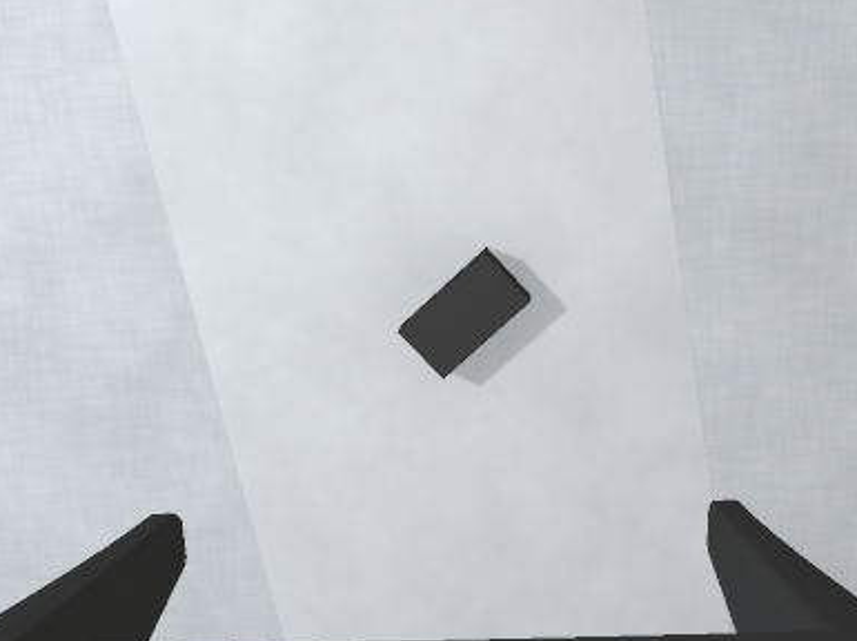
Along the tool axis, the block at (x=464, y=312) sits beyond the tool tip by 0.220 m.
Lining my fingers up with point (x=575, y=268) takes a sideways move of 0.045 m right.
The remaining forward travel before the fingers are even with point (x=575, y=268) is 0.235 m.
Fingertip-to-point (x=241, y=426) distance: 0.268 m.
